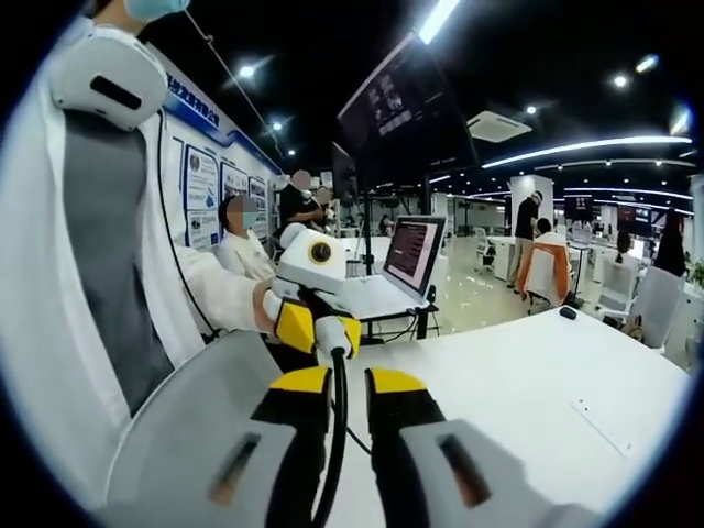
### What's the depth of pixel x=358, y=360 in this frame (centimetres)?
Its depth is about 60.9 centimetres.

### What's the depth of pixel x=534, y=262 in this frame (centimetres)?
Its depth is about 197.0 centimetres.

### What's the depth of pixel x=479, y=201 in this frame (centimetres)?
Its depth is about 483.3 centimetres.

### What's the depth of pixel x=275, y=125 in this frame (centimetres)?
Its depth is about 311.2 centimetres.

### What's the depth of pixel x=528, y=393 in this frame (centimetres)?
Its depth is about 36.3 centimetres.

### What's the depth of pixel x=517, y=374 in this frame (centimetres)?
Its depth is about 44.1 centimetres.

